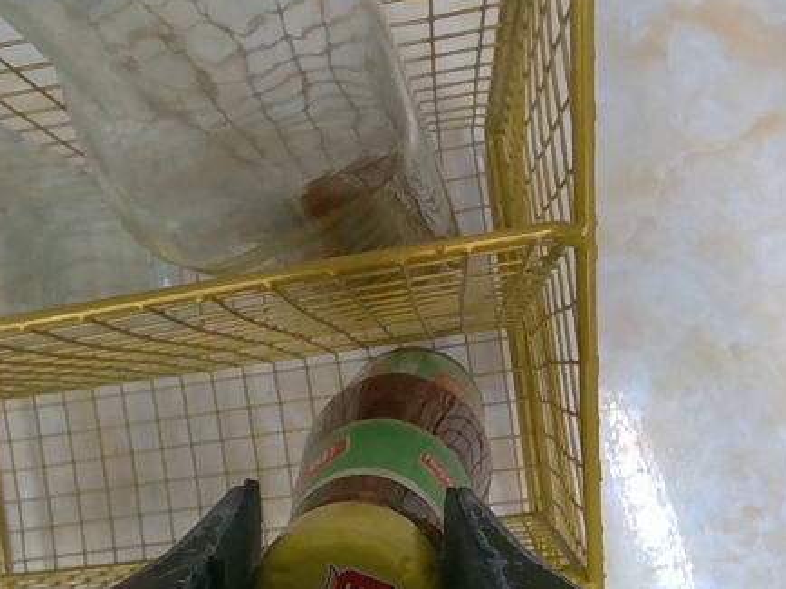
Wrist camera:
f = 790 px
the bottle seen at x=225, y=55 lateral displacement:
Left 16mm.
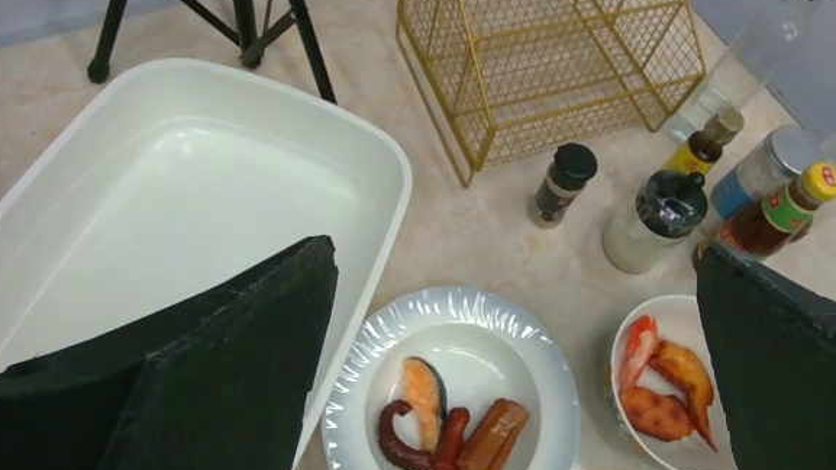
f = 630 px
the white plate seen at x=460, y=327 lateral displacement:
Left 44mm.
